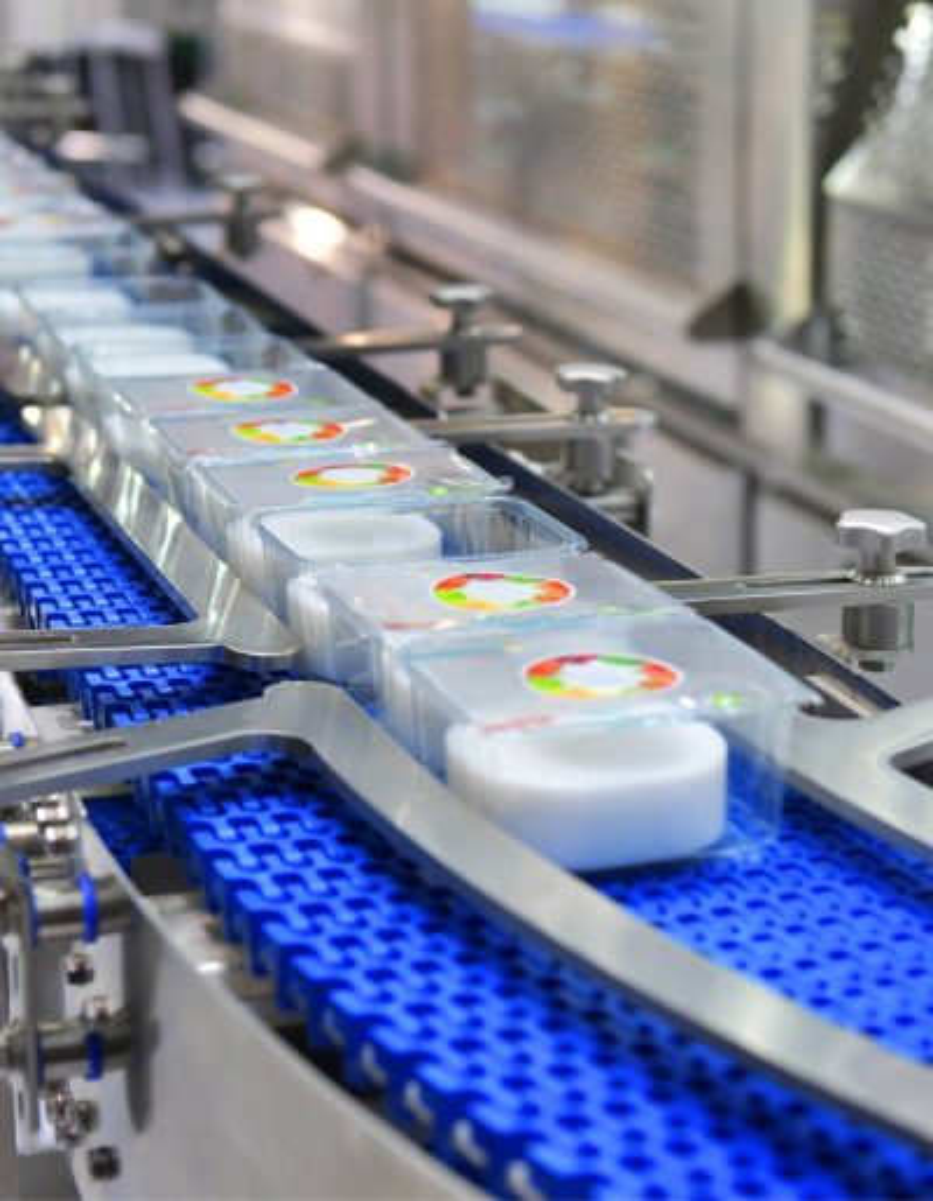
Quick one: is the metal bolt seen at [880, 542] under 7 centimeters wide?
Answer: yes
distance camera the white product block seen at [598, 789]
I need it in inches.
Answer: 45.5 inches
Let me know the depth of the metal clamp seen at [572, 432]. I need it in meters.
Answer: 1.727 meters
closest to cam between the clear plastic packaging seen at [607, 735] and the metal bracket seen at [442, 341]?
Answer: the clear plastic packaging
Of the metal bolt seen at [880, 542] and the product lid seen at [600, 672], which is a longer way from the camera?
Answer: the metal bolt
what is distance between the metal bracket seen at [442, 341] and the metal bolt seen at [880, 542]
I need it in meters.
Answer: 0.585 meters
